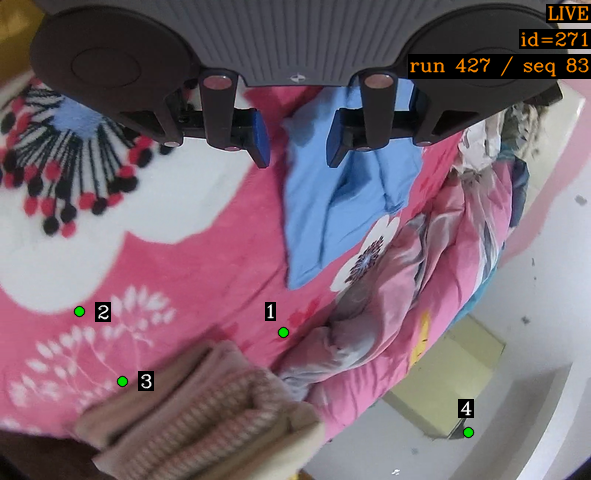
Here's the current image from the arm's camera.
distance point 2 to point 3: 5.3 inches
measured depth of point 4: 69.4 inches
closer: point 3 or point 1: point 3
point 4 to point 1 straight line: 111.1 inches
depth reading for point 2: 5.9 inches
